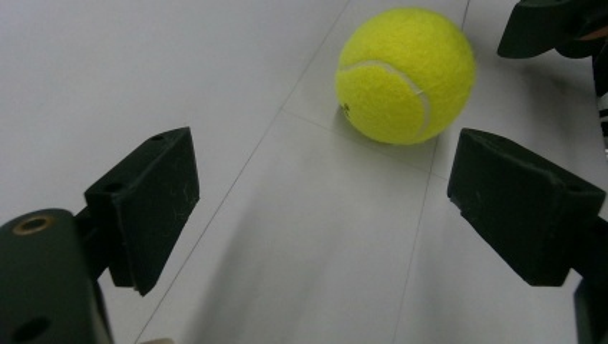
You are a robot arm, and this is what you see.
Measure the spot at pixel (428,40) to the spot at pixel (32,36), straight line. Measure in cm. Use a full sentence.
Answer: The spot at pixel (428,40) and the spot at pixel (32,36) sit about 22.0 cm from each other.
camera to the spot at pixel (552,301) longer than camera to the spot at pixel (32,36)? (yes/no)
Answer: No.
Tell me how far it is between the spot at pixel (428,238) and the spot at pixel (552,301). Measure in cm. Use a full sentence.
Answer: The real-world distance between the spot at pixel (428,238) and the spot at pixel (552,301) is approximately 6.4 cm.
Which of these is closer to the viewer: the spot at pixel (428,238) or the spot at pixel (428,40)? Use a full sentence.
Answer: Of the spot at pixel (428,40) and the spot at pixel (428,238), the one nearer the lens is the spot at pixel (428,40).
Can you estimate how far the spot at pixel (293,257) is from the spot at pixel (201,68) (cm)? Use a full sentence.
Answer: The Euclidean distance from the spot at pixel (201,68) to the spot at pixel (293,257) measures 12.8 cm.
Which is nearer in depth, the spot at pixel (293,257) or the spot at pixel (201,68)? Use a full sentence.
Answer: Between the spot at pixel (293,257) and the spot at pixel (201,68), the lens is nearest to the spot at pixel (293,257).
